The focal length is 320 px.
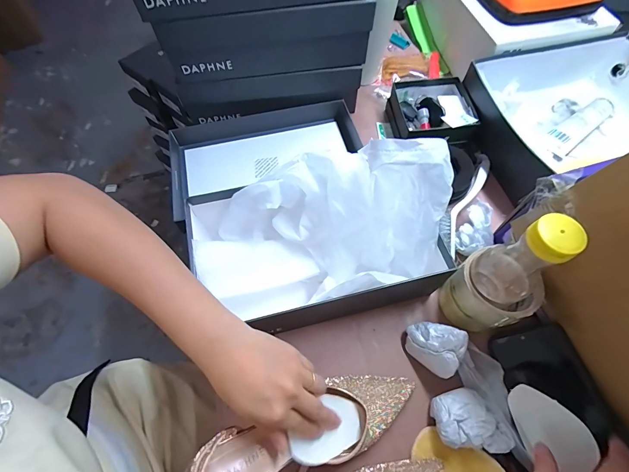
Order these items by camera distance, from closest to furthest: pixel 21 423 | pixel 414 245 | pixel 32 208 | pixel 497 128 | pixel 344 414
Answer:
pixel 21 423 < pixel 32 208 < pixel 344 414 < pixel 414 245 < pixel 497 128

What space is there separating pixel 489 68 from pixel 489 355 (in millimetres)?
465

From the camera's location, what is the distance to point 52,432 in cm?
23.9

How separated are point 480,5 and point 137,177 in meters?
1.29

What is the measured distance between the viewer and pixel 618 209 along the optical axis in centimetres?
27.0

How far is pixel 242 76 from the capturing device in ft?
1.63

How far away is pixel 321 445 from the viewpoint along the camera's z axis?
0.33m

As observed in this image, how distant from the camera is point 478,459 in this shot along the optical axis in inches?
13.34

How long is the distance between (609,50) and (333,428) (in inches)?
31.06

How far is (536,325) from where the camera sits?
1.285 ft

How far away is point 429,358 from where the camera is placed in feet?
1.25

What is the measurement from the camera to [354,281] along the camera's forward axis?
33.7cm

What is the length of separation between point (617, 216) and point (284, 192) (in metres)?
0.32

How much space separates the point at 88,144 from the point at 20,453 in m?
1.56

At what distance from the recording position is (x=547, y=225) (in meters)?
0.27

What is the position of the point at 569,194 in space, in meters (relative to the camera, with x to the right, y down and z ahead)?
(0.247, -0.040, 0.310)

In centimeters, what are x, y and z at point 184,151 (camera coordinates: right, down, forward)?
(-22.7, -14.7, 55.7)

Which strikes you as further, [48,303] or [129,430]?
[48,303]

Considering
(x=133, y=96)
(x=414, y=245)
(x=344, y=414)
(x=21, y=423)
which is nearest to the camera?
(x=21, y=423)

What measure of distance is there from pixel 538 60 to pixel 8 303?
163.4cm

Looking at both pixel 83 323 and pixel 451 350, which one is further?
pixel 83 323

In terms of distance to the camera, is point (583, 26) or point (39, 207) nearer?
point (39, 207)

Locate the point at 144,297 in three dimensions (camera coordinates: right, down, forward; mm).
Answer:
(-150, 54, 282)
